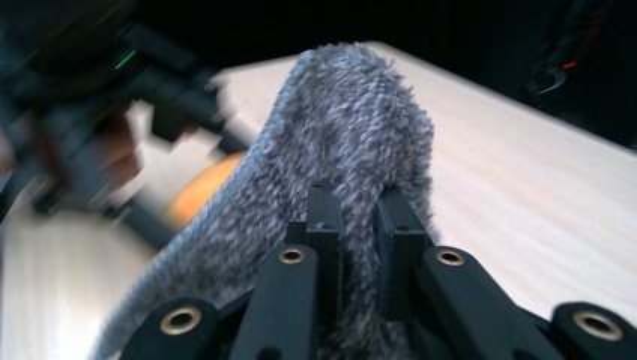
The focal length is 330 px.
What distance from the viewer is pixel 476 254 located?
26.4 centimetres

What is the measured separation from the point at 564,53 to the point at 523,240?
167.3 cm

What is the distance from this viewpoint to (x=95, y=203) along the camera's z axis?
13.0cm

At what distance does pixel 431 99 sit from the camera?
1.590 feet

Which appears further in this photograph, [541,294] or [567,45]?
[567,45]

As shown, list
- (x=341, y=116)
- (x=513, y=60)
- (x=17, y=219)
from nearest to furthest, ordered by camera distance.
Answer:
(x=341, y=116), (x=17, y=219), (x=513, y=60)

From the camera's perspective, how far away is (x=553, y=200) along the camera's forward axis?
1.044 ft

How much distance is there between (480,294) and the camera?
2.24 inches

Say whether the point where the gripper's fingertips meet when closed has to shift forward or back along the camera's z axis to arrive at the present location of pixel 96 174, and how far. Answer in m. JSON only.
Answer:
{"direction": "forward", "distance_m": 0.022}

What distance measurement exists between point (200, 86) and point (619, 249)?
0.351m

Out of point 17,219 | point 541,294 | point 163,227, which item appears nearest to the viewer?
point 163,227

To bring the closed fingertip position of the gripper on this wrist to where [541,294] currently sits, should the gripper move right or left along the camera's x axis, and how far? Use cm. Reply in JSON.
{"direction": "right", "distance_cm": 15.5}

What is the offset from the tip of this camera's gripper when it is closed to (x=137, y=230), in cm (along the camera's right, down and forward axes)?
(-8.4, 1.4, 2.3)

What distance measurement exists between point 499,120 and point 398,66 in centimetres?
21.4

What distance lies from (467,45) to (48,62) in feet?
5.369

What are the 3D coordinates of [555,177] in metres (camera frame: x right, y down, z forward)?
(0.253, -0.002, 0.347)

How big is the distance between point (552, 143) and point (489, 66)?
1280 mm

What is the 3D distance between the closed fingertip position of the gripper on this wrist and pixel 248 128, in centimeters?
31.5

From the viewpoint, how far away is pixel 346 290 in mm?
81

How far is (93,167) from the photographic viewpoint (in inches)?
5.35

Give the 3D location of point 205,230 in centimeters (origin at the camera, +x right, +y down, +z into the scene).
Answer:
(-2.9, 1.3, 8.5)

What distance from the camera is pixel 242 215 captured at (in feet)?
0.285

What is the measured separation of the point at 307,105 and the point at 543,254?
0.266 metres

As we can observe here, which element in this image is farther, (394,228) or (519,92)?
(519,92)

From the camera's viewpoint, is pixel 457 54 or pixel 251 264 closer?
pixel 251 264

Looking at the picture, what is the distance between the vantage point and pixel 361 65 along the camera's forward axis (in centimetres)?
9.9

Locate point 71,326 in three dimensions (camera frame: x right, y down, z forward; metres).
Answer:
(-0.158, 0.094, 0.208)
